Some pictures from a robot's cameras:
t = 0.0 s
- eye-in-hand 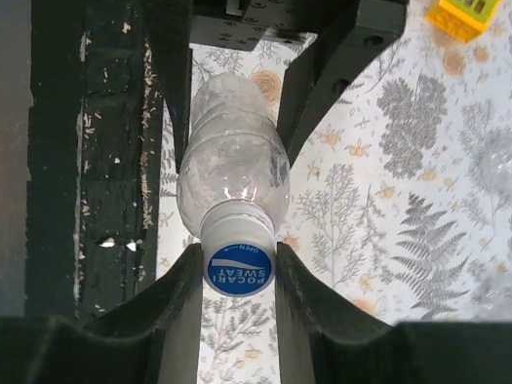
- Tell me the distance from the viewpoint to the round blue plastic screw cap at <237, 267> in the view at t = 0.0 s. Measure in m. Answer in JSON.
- {"answer_m": 0.14}
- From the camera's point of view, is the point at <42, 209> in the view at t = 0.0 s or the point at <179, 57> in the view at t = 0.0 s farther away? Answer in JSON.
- {"answer": "point at <42, 209> in the view at t = 0.0 s"}
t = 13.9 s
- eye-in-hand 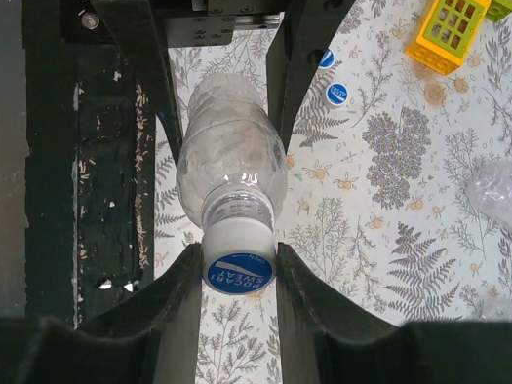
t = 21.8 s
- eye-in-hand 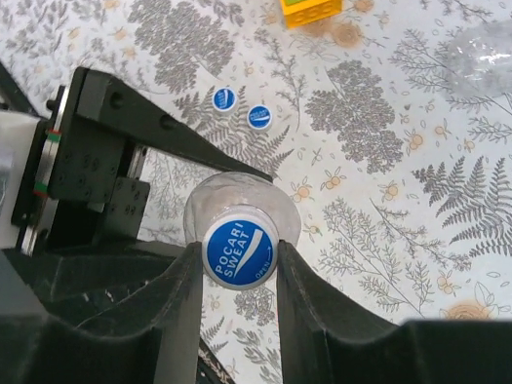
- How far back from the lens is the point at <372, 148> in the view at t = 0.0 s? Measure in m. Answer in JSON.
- {"answer_m": 0.46}
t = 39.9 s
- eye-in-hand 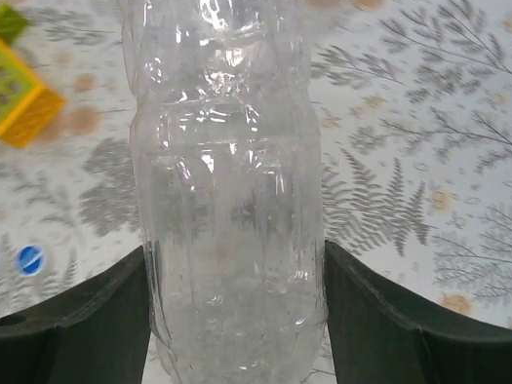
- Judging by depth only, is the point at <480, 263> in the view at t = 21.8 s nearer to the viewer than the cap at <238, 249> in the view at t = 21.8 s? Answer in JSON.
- {"answer": false}
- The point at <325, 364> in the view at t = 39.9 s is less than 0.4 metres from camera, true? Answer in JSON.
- {"answer": true}
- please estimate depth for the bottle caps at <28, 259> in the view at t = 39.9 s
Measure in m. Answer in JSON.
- {"answer_m": 0.32}
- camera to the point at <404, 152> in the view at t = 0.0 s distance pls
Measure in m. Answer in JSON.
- {"answer_m": 0.47}
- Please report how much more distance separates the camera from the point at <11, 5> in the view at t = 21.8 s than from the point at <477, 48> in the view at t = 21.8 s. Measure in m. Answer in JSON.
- {"answer_m": 0.12}
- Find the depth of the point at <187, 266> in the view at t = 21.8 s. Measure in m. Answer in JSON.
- {"answer_m": 0.11}
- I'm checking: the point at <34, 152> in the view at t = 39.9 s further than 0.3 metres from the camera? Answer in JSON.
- {"answer": true}
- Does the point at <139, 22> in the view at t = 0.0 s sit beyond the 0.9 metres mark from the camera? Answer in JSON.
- {"answer": false}
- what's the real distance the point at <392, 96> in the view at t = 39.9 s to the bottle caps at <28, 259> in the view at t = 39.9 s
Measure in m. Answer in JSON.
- {"answer_m": 0.34}
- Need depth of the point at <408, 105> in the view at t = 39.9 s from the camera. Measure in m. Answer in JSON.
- {"answer_m": 0.32}
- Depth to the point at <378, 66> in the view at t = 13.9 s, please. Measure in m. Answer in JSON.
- {"answer_m": 0.49}
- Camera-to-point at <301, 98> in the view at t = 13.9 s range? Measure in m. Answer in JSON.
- {"answer_m": 0.21}
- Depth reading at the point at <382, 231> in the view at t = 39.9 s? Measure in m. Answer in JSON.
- {"answer_m": 0.30}
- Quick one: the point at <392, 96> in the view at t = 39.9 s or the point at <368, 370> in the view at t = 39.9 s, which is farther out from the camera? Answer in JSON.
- {"answer": "point at <392, 96> in the view at t = 39.9 s"}
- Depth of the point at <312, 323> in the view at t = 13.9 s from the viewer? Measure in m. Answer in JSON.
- {"answer_m": 0.07}
